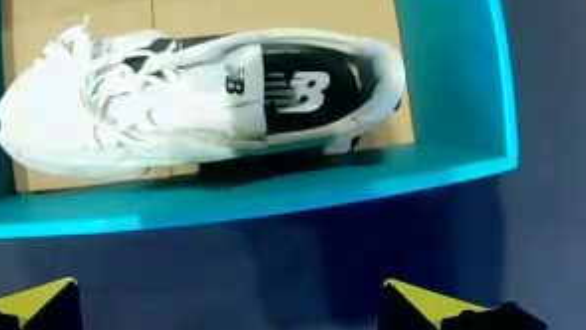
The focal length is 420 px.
**Question:** From the middle of the image, which direction, left or right, should a sideways sweep go so that it meets the white sneaker on its way to the border?
**Answer:** left

**Question:** With the camera turning rightward, would whatever is at the centre of the current view leave the shot earlier or later than the white sneaker?
**Answer:** later

